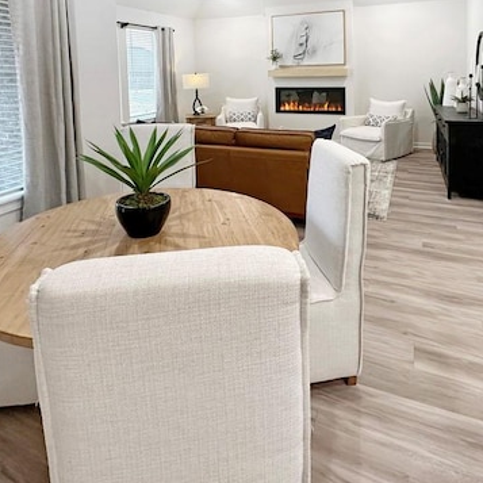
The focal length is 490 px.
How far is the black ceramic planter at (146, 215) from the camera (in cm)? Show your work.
Edges: (115, 211), (170, 211)
True span ~ 20.1 cm
Span in pixels = 170 - 115 = 55 px
Depth = focal length * true span / span in pixels = 490 * 20.1 / 55 = 179.1 cm
